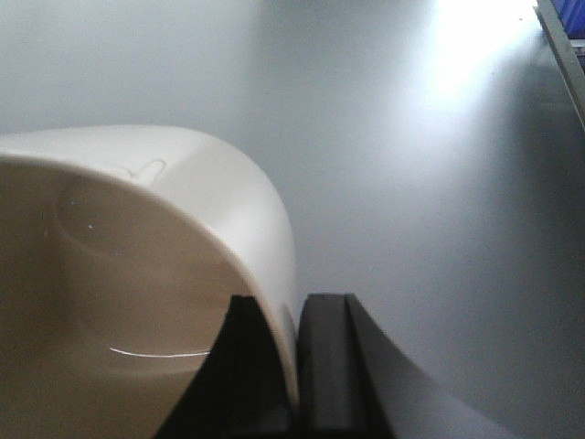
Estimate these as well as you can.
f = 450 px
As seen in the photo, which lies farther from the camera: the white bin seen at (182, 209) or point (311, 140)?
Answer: Point (311, 140)
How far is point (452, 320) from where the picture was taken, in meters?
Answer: 1.130m
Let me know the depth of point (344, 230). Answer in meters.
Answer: 1.259m
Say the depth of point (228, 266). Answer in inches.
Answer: 6.5in
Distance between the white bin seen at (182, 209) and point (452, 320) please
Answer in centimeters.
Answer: 115.9cm
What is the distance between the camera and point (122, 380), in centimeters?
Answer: 17.5cm
